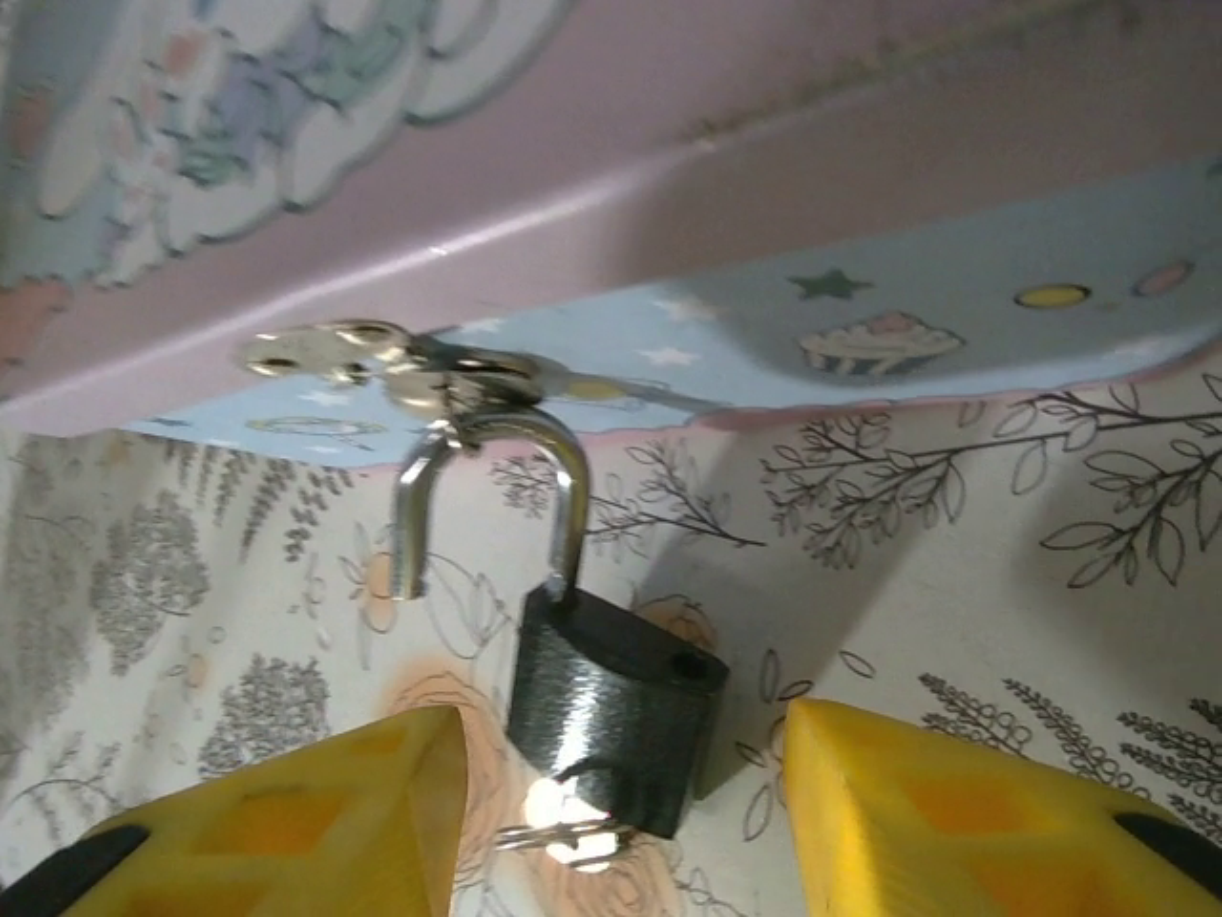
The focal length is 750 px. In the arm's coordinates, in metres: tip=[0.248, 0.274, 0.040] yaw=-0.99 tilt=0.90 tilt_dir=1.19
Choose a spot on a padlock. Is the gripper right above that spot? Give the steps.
Padlock: at (608, 711)
Where the gripper would land: (661, 735)
Offset right in the image ~ -0.006 m
Offset up in the image ~ 0.003 m
Image right, in the arm's axes = (cos(yaw), sin(yaw)) = (cos(-0.99), sin(-0.99)) = (0.549, -0.836)
Image up, in the arm's axes = (-sin(yaw), cos(yaw)) = (0.836, 0.549)
Move = offset right * image right + offset up * image up = -0.006 * (0.549, -0.836) + 0.003 * (0.836, 0.549) = (-0.001, 0.007) m
Target = tip + move = (0.248, 0.274) + (-0.001, 0.007) = (0.247, 0.281) m
Distance to move = sqrt((-0.001)**2 + 0.007**2) = 0.007 m
Lined up (within 0.02 m)? 0.007 < 0.02, so yes
